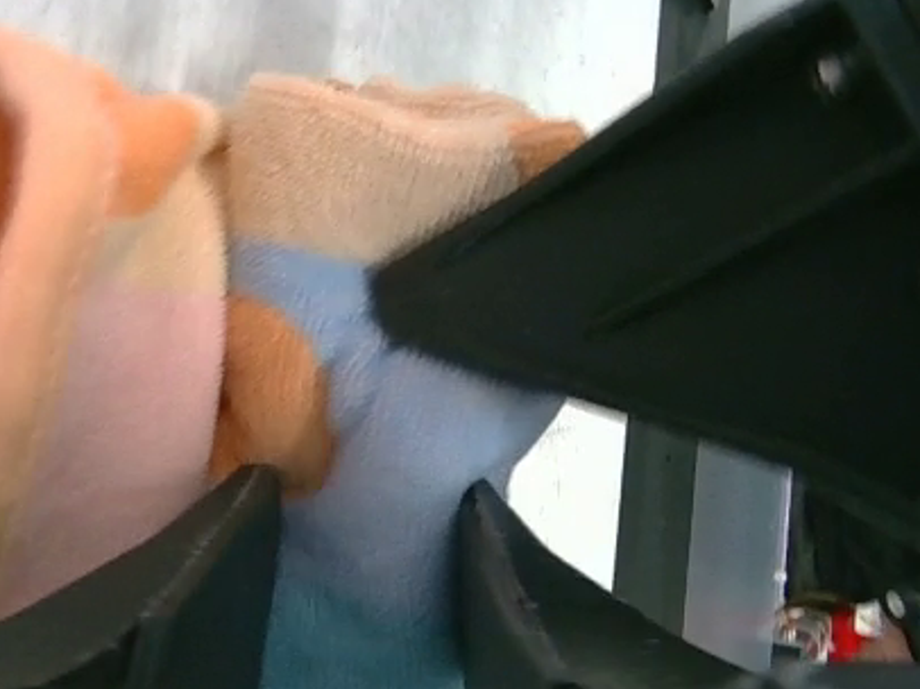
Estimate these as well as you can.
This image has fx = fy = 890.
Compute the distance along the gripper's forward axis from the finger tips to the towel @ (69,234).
0.7 cm.
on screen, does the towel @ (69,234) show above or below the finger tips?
Above.
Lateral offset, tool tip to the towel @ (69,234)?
Left 3.7 cm.
